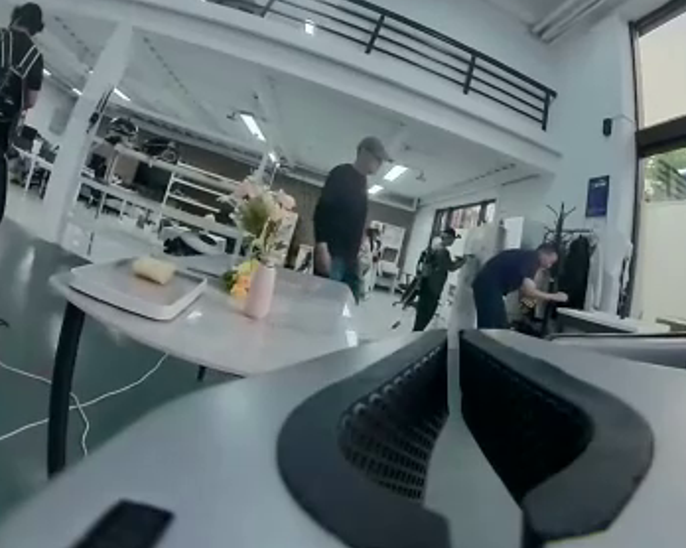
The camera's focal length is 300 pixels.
1. How far does the camera sit from pixel 255,93? Say it as you would aloud.
Three hundred seventy-nine centimetres
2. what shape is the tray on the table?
it's roughly rectangular with rounded corners.
3. Looking at this photo, what's the depth of the flowers located at 261,211? Say it as you would aloud.
Seventy-three centimetres
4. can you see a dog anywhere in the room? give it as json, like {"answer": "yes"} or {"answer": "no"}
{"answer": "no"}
5. Between pixel 578,77 and pixel 552,66, what's the distance? Say it as you would aloud.
Seventy-seven centimetres
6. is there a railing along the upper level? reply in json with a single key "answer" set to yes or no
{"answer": "yes"}
7. Need depth of pixel 552,66 from the camera. Say it as you would aloud.
Two hundred eighty-seven centimetres
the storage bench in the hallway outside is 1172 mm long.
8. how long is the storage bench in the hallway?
the storage bench is 1172 mm long.
